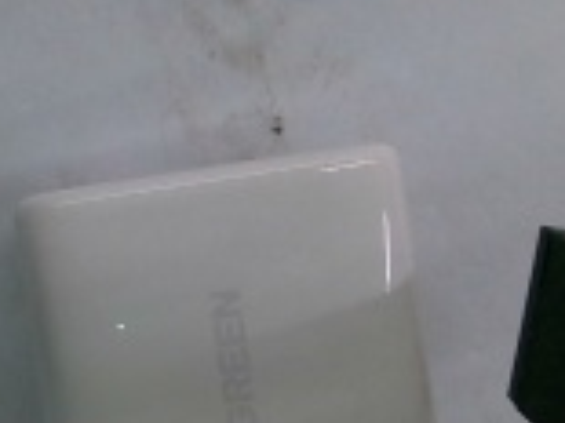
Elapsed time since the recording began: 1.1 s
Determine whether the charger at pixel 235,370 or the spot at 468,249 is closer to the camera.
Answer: The charger at pixel 235,370.
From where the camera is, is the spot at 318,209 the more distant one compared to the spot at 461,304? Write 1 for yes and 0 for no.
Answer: 0
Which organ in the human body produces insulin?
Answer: The pancreas.
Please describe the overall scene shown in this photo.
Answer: A glossy, pale device with rounded corners rests on a light grey surface that bears some dark smudges. Part of a dark object is visible at the right edge, and the image is somewhat blurry.
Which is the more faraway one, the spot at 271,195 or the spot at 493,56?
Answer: The spot at 493,56.
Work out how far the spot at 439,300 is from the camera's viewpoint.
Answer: 124mm.
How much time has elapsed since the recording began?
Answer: 1.1 seconds.
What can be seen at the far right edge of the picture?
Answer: It is a dark, angular object that is only partly in view, possibly a finger of the gripper.
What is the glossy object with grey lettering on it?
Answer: A white electronic device, probably a charger.
